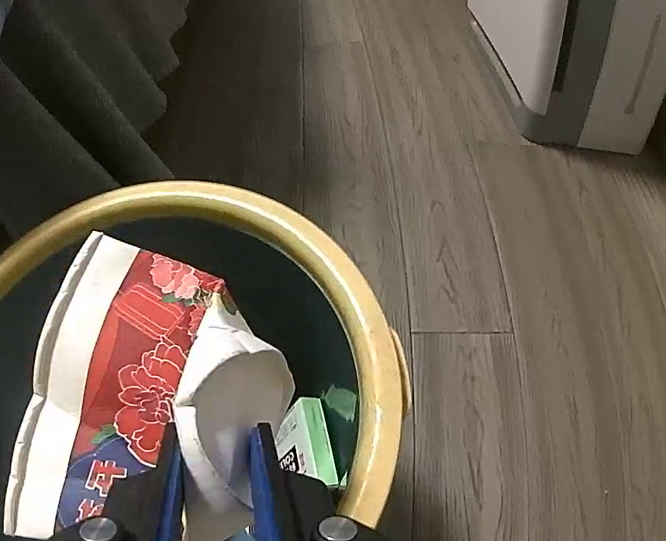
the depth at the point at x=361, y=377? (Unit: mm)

201mm

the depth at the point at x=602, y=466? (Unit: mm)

410mm

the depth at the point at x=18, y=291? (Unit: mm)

243mm

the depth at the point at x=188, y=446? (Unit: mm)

99mm

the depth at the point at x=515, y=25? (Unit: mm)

625mm

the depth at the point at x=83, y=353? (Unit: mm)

122mm

